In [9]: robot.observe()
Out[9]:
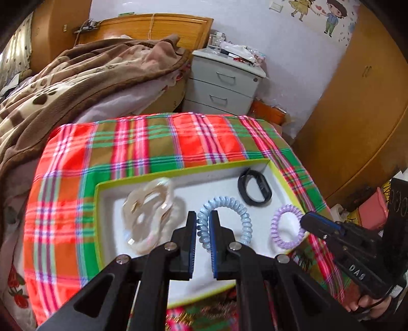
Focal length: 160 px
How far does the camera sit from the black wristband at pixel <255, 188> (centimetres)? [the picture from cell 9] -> Roughly 26cm from the viewpoint.
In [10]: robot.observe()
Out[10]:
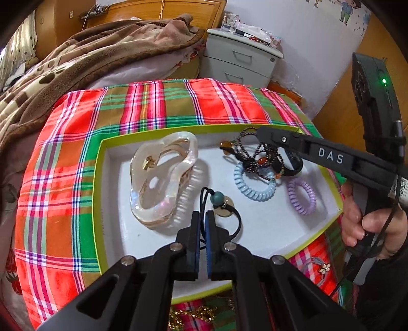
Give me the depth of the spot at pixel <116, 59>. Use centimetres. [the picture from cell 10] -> Roughly 32cm.
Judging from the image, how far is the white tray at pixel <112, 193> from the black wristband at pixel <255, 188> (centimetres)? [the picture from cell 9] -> It's about 22cm.
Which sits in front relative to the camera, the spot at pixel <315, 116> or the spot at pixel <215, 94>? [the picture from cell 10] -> The spot at pixel <215, 94> is the nearer one.
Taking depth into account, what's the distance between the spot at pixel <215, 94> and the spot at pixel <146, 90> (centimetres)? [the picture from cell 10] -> Around 13cm, point to point.
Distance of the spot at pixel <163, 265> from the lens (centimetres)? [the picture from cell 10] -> Looks like 6cm.
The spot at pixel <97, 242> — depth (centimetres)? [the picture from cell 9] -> About 12cm from the camera.
